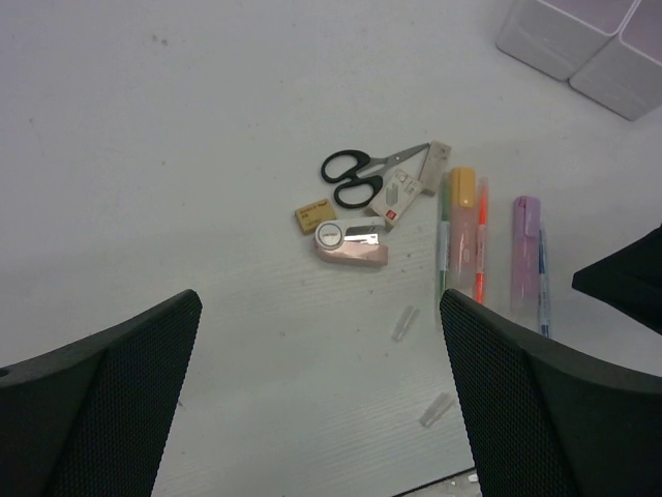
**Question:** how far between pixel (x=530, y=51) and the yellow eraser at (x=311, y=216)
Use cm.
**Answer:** 31.1

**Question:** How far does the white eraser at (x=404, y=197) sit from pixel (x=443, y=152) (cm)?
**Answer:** 6.7

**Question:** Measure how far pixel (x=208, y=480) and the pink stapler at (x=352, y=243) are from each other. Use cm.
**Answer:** 21.8

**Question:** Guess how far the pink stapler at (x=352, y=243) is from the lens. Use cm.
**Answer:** 34.8

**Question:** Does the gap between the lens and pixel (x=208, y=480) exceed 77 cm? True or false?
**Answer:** false

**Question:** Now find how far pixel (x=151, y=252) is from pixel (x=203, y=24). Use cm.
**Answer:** 24.5

